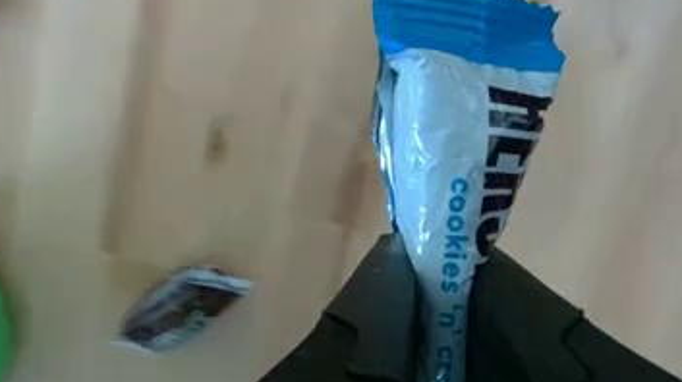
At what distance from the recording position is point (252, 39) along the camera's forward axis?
27.9 centimetres

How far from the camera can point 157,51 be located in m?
0.287

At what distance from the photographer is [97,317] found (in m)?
0.327

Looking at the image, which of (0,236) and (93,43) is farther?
(0,236)

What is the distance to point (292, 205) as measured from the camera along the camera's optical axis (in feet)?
0.968

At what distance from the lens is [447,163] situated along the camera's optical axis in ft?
0.291

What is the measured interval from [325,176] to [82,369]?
167mm

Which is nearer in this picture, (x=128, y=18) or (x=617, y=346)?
(x=617, y=346)

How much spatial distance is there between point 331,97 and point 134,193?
10.7 cm

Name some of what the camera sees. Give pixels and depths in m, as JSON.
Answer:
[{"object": "small dark sweet", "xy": [184, 307], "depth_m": 0.300}, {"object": "light-blue-and-white candy bar", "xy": [460, 161], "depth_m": 0.089}]

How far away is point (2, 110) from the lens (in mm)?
306

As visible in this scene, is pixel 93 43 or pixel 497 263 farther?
pixel 93 43

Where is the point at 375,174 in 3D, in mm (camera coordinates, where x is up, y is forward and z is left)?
(8, 285, -16)

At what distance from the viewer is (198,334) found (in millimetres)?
308

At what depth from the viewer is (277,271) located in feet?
1.000

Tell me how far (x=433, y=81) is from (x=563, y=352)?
40 mm

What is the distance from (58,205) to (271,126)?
0.116 meters

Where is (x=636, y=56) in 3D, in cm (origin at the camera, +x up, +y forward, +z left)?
(5.7, 25.4, -12.5)
